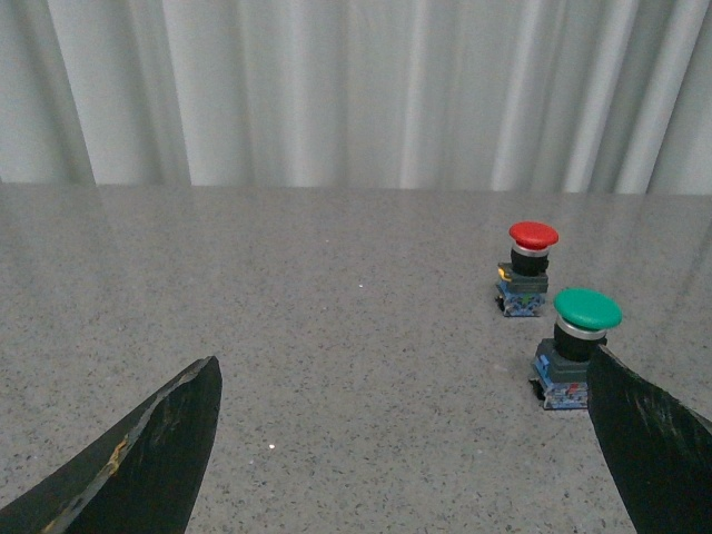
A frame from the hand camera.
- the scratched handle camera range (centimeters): no scratched handle in this image
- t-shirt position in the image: not in view
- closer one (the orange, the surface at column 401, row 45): not in the image
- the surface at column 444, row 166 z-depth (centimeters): 69.0
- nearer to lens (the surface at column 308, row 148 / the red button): red button
